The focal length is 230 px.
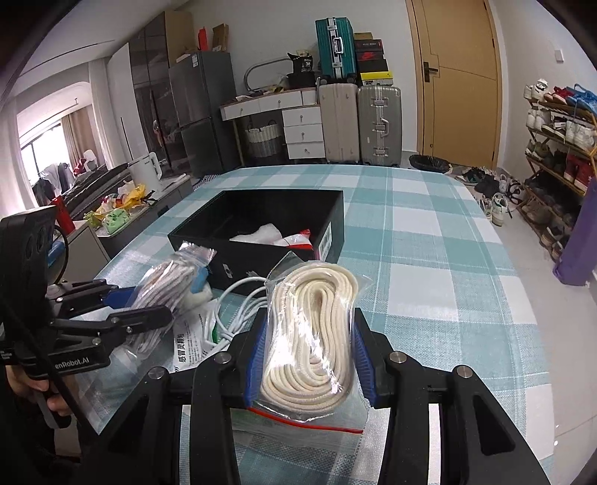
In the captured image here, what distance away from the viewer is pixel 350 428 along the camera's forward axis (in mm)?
130

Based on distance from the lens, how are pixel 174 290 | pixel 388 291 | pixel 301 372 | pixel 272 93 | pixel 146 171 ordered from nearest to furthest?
1. pixel 301 372
2. pixel 174 290
3. pixel 388 291
4. pixel 146 171
5. pixel 272 93

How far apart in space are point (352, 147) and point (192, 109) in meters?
1.71

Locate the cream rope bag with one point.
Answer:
(309, 335)

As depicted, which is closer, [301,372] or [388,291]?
[301,372]

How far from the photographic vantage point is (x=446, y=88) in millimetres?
1418

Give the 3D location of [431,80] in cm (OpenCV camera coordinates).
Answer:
(113.6, -167.1, 142.5)

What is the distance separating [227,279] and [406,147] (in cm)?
235.3

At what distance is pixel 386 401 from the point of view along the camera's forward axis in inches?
2.52

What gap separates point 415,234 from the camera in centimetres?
30.1

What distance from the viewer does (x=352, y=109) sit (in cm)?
150.8

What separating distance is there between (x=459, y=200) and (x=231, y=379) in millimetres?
473

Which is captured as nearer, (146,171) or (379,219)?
(379,219)

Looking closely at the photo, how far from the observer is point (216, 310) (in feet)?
0.70

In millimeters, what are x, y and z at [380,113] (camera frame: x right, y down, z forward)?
(540, -1120, 1448)

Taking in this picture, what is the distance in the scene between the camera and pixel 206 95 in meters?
1.65

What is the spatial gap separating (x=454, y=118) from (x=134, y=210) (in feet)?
8.53

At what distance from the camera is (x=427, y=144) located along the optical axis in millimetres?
1876
